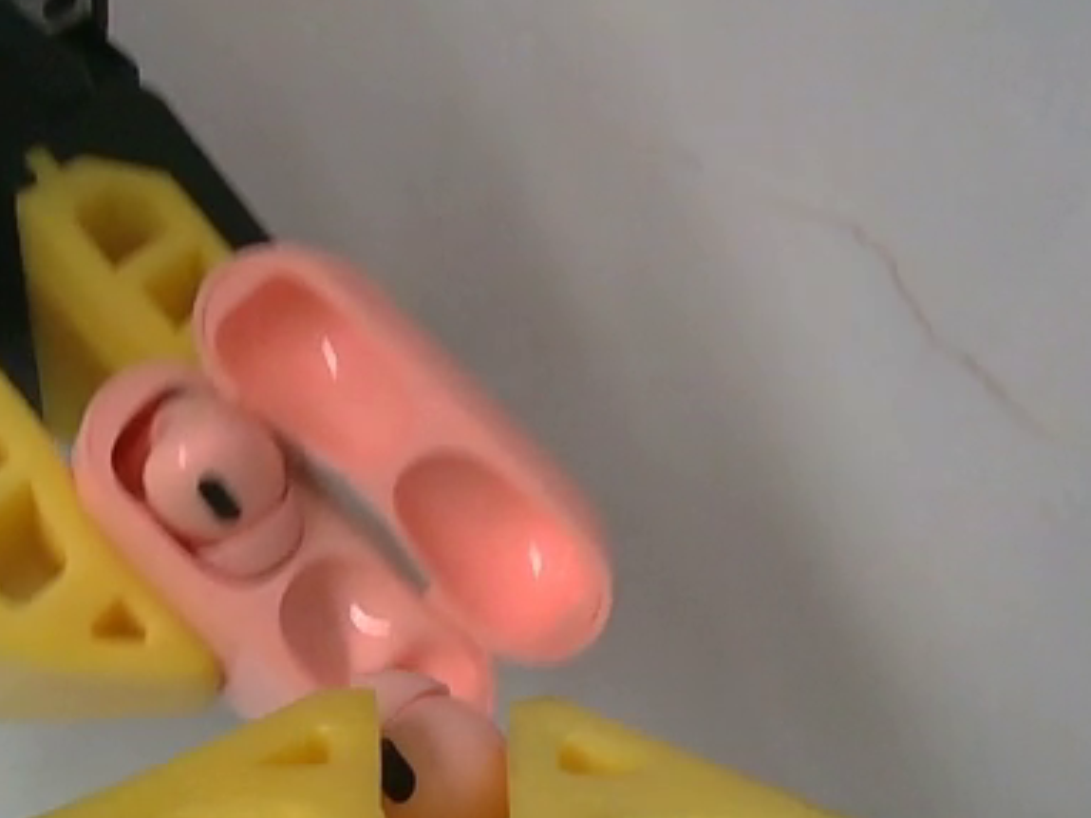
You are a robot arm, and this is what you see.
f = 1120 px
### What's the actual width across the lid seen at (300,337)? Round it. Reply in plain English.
Around 2 centimeters, I'd say.

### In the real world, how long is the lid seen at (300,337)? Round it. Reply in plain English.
Around 6 centimeters long.

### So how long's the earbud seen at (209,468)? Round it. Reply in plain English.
2 centimeters, roughly.

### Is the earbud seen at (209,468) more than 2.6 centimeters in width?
No

